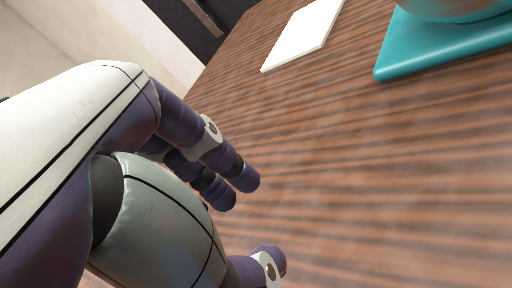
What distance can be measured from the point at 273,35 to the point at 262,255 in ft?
3.39

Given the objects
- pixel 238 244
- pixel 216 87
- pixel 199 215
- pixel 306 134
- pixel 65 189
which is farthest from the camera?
pixel 216 87

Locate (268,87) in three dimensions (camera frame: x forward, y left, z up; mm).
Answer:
(857, -30, 134)

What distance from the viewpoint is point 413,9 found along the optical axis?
1.517ft

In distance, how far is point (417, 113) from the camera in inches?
18.47

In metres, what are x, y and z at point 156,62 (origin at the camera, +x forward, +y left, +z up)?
(3.985, 1.097, 0.899)

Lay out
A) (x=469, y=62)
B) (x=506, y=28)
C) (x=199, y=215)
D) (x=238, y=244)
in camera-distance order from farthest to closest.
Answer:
(x=238, y=244) → (x=469, y=62) → (x=506, y=28) → (x=199, y=215)

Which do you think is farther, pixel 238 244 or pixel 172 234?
pixel 238 244

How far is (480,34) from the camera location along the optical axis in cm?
44.4

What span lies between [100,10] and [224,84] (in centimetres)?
319.3

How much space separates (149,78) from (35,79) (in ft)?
16.52

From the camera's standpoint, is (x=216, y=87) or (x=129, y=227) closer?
(x=129, y=227)

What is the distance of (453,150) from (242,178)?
1.022ft

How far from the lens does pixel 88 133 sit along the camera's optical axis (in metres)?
0.08

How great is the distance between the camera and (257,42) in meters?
1.16

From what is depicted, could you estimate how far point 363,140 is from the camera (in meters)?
0.51

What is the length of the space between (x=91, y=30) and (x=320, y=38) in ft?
12.78

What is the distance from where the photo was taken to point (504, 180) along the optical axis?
336mm

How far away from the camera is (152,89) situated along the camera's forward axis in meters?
0.12

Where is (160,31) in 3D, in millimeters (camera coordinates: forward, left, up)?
(3332, 881, 1037)

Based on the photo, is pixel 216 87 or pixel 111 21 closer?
pixel 216 87

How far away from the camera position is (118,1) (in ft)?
10.64

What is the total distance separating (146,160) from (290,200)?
0.45 meters
